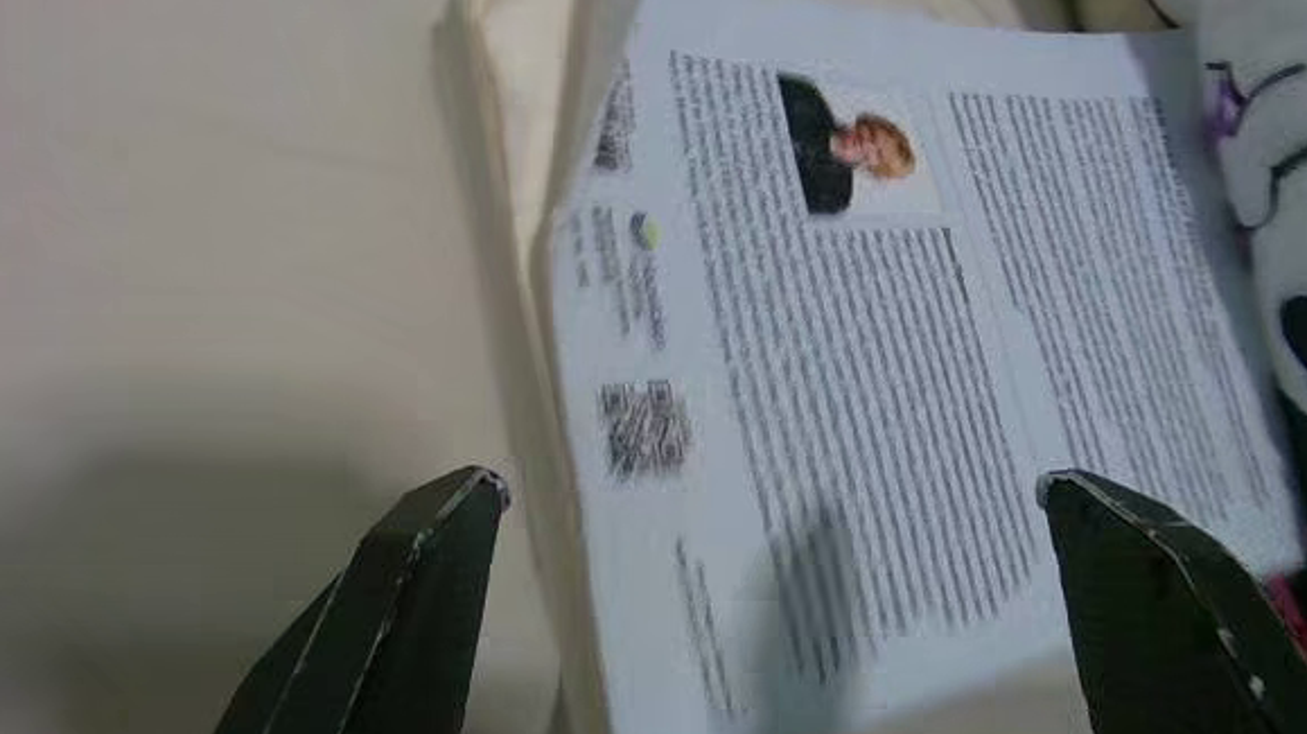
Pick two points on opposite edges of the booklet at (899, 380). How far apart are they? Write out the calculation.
True span ≈ 16.0 cm
Opposite edges: (818, 3), (967, 692)
Span in pixels = √((967 - 818)² + (692 - 3)²) = 705 px
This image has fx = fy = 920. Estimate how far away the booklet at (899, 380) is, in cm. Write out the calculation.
Distance from the camera = focal length × true span / span in pixels = 920 × 16.0 / 705 = 20.9 cm
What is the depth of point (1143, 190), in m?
0.247
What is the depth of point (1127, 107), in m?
0.253
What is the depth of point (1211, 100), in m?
0.240
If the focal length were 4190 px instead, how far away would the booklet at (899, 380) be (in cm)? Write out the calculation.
Distance from the camera = focal length × true span / span in pixels = 4190 × 16.0 / 705 = 95.1 cm
